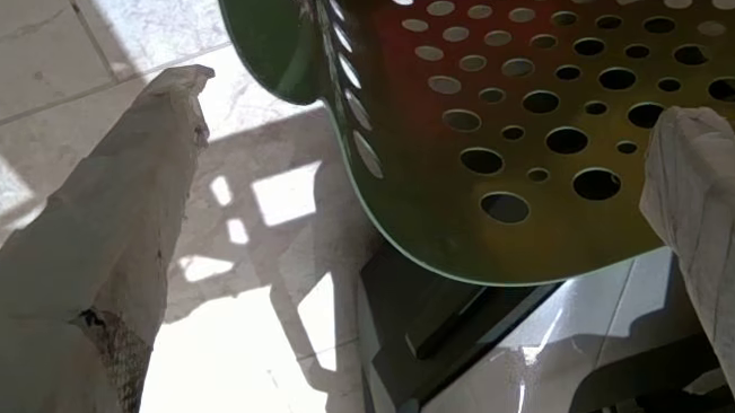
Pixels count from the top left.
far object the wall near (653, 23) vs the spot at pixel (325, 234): spot at pixel (325, 234)
